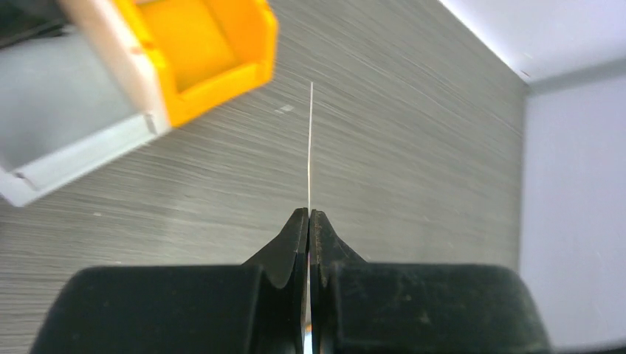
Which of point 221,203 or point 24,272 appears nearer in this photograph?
point 24,272

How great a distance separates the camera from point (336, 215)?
42.5 centimetres

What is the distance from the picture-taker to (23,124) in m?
0.244

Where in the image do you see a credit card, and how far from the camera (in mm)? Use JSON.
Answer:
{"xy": [309, 147], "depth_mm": 407}

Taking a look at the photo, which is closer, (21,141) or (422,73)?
(21,141)

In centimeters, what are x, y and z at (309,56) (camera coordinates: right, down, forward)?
(-0.4, -16.0, 41.8)

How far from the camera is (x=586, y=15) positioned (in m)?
0.602

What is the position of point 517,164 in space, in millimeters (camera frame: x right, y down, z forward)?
(498, -32, 769)

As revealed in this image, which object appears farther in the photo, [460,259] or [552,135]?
[552,135]

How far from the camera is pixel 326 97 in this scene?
1.410 feet

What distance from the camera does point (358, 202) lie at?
45.0cm

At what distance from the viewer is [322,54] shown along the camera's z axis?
430 mm

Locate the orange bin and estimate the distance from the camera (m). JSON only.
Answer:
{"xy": [198, 52], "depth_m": 0.327}

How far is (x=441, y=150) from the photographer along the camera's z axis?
0.579m

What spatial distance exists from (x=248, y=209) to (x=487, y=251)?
1.770ft

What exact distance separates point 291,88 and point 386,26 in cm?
22.7

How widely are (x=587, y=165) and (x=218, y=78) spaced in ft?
2.682

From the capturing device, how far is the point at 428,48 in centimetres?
57.8

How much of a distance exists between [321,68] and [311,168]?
0.137m

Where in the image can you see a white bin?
[66, 140]
